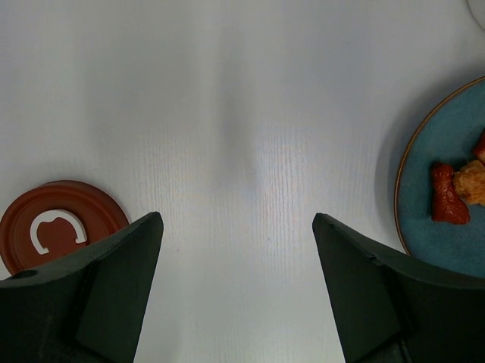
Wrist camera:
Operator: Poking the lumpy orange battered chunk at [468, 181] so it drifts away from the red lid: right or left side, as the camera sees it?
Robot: left
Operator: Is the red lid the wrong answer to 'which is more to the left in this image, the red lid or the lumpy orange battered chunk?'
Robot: no
